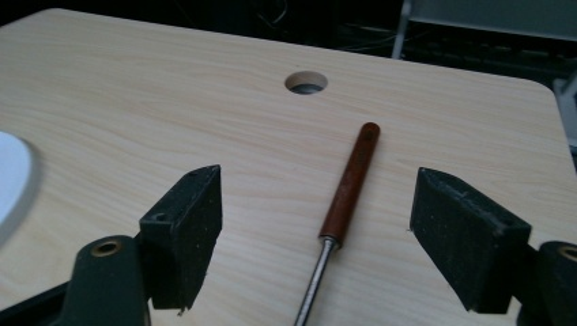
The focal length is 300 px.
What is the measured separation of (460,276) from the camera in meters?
0.076

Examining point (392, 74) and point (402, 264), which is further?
point (392, 74)

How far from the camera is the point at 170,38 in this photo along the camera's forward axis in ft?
1.438

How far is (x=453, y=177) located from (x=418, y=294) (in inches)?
4.77

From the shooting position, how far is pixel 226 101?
323 mm

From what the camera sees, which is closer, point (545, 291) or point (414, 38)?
point (545, 291)

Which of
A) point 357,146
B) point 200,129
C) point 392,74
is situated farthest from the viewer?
point 392,74

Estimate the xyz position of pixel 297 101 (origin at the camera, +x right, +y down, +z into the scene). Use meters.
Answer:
(0.010, -0.066, 0.317)

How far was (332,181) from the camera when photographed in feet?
0.793

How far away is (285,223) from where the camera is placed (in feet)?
0.712

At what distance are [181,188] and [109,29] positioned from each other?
0.525 metres

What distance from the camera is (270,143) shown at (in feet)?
0.902

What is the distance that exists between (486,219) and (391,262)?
0.137m

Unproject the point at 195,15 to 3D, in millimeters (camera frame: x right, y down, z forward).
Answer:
(-433, -688, 1373)

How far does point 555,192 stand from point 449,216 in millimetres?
217

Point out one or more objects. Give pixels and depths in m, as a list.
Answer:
- wooden table (136, 102): 0.332 m

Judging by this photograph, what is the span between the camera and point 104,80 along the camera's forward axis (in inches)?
14.47

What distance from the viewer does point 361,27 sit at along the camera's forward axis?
1.974m
